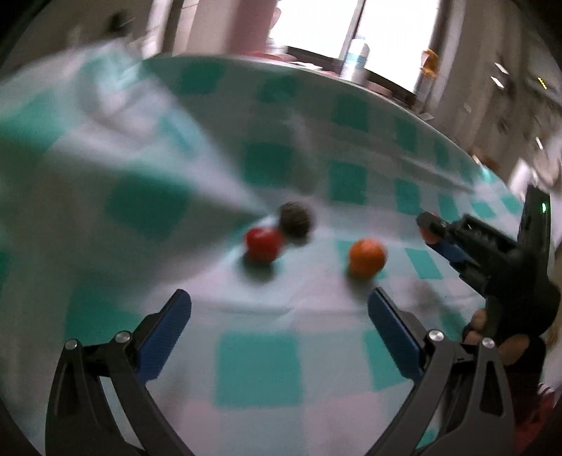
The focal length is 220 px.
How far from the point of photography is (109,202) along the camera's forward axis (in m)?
0.11

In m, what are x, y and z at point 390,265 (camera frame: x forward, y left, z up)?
(0.227, -0.128, -0.041)

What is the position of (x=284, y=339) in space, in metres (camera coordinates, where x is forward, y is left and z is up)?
(0.139, -0.003, -0.077)

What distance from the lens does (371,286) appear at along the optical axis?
0.20 meters

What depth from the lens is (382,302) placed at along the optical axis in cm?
9.2

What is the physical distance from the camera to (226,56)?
0.727 ft

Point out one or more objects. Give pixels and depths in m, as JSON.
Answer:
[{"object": "dark round fruit", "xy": [296, 219], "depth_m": 0.219}, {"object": "white bottle", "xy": [355, 58], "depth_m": 0.686}, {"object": "orange", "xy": [366, 258], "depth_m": 0.190}]

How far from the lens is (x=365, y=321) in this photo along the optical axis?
0.16 meters

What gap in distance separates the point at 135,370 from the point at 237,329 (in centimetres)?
9.1

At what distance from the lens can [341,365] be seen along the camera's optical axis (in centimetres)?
13.0

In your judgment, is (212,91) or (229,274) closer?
(229,274)

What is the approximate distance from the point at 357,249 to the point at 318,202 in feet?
0.28

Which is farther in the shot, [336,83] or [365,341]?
[336,83]

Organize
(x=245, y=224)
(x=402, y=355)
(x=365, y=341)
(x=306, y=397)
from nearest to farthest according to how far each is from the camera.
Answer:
(x=402, y=355)
(x=306, y=397)
(x=365, y=341)
(x=245, y=224)

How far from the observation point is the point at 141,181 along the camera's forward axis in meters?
0.12

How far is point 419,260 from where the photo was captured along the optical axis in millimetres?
249

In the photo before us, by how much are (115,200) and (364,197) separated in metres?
0.28

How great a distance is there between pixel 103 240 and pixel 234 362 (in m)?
0.12
